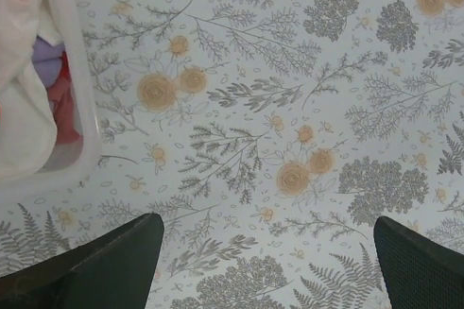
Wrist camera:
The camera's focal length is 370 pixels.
What is the projected distance from the fingertips to the spot seen at (16, 106) along the approach direction? Measure in cm. 13.1
What about the white bin seen at (79, 102), within 10 cm of the jaw tips? Write 1 for yes and 0 for no. 0
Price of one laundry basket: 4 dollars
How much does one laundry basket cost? One laundry basket costs 4 dollars.
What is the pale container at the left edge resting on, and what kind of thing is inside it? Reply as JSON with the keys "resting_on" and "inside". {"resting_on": "a surface with a floral and leaf pattern", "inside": "pieces of cloth"}
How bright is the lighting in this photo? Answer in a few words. Fairly dim and even
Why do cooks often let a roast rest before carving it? Resting helps the meat keep more of its juices when it is cut.
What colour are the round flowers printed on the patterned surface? The round flowers are a muted yellow-orange or tan.
